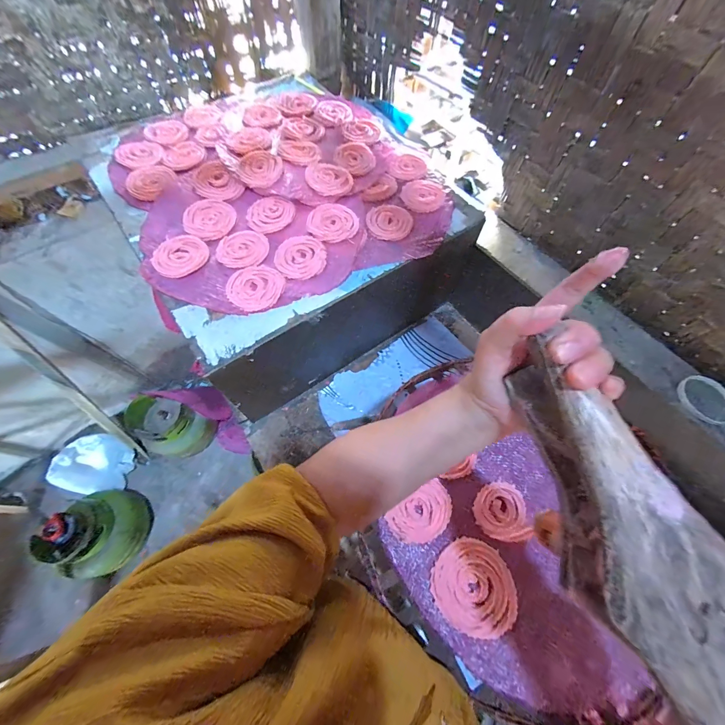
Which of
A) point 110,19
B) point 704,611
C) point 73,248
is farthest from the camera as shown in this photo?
point 73,248

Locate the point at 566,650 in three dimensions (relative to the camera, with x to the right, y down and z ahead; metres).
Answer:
(0.204, 0.288, 0.314)

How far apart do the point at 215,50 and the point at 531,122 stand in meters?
0.798

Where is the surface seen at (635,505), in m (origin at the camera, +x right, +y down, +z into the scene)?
(0.140, 0.073, 0.161)

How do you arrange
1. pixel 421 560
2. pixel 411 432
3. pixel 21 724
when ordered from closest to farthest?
1. pixel 21 724
2. pixel 411 432
3. pixel 421 560

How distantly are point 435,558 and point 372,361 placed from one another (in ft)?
1.341

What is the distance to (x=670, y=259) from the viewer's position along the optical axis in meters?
0.536

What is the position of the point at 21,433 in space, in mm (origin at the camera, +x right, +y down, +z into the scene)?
(-1234, 256, 1135)

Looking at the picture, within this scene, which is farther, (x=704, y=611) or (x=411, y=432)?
(x=411, y=432)

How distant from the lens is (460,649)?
313mm

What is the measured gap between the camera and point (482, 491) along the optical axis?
0.375 meters

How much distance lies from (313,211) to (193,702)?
552 millimetres

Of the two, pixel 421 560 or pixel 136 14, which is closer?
pixel 421 560

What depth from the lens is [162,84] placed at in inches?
30.99

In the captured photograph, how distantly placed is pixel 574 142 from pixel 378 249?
414mm

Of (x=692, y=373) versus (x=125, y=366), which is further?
(x=125, y=366)

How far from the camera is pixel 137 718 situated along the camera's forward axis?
13.3cm

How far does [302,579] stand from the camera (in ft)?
0.718

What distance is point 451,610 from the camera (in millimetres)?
319

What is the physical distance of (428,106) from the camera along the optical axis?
0.911 meters

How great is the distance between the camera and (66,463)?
49.23 inches

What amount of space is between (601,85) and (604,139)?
7.4 centimetres

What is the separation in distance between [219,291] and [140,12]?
759 mm
